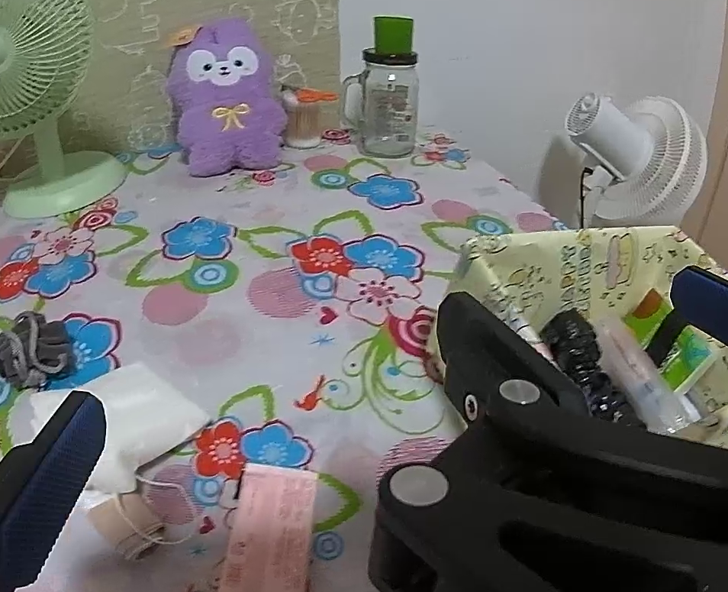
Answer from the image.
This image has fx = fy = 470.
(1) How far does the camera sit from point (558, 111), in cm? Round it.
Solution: The camera is separated from point (558, 111) by 84 cm.
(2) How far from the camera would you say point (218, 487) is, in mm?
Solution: The estimated depth of point (218, 487) from the camera is 233 mm.
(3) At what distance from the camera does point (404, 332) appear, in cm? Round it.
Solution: Point (404, 332) lies at roughly 34 cm from the camera.
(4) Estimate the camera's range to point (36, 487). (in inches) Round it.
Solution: The distance from the camera to point (36, 487) is 3 in.
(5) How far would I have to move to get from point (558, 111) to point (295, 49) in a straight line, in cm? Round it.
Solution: The segment joining point (558, 111) and point (295, 49) has a length of 54 cm.
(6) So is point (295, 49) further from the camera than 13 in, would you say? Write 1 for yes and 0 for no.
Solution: 1
